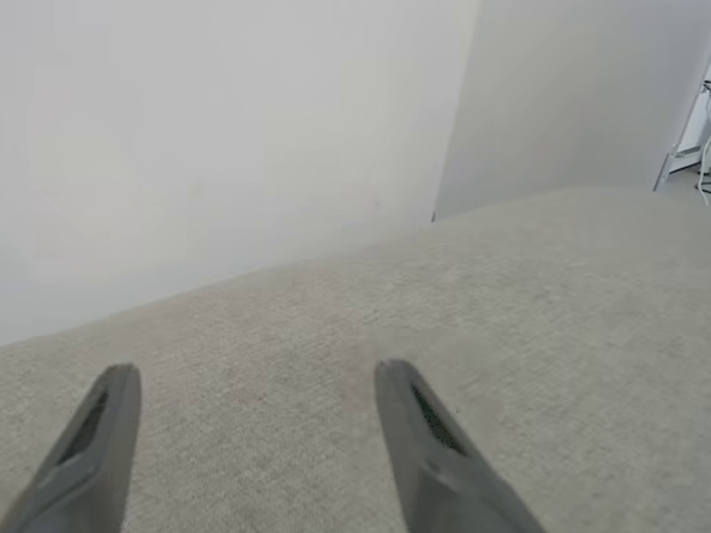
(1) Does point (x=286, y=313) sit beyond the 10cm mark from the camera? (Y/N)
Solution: Y
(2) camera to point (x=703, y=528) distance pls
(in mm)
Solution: 181mm.
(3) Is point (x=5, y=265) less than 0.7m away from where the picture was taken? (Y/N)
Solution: Y
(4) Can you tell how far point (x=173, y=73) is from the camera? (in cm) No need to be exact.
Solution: About 39cm from the camera.
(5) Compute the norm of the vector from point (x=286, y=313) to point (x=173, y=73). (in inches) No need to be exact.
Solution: 8in
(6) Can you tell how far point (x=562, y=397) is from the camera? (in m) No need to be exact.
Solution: I'd say 0.23m.
